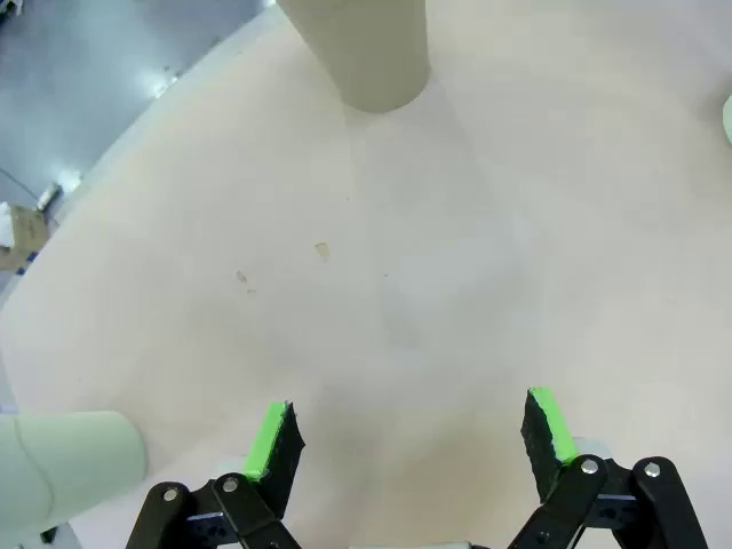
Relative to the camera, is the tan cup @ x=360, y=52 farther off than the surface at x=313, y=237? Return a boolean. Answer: false
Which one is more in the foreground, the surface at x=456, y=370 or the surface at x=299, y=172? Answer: the surface at x=456, y=370
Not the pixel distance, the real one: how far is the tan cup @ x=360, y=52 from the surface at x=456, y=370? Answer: ~18.4 cm
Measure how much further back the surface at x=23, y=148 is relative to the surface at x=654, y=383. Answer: ~148.9 cm
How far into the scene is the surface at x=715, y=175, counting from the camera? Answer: ~20.6 cm
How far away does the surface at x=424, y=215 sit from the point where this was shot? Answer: ~24.7 cm
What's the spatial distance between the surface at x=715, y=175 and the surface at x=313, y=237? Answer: ~28.3 cm
